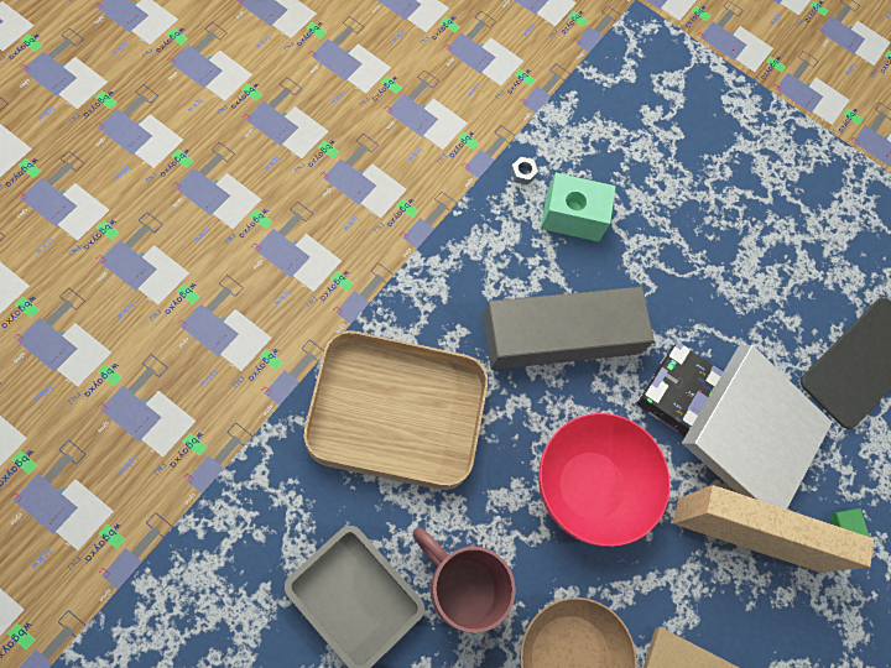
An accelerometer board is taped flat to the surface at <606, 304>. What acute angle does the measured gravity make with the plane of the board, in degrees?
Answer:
roughly 90 degrees
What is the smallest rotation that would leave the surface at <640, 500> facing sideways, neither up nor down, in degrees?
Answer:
roughly 45 degrees
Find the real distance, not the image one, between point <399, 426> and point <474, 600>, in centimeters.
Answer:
roughly 18.4 cm
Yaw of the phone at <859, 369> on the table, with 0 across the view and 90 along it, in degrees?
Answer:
roughly 43 degrees
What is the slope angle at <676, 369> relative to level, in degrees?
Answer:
roughly 0 degrees
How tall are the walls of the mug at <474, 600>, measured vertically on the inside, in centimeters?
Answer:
roughly 7.6 cm
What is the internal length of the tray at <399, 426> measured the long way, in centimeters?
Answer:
roughly 16.2 cm
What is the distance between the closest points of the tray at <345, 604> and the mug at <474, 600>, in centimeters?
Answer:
roughly 0.7 cm
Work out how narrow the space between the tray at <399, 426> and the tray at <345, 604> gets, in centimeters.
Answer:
roughly 5.4 cm
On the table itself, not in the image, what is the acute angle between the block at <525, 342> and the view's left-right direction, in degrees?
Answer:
roughly 8 degrees
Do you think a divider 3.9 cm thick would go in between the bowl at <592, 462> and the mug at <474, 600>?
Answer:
yes
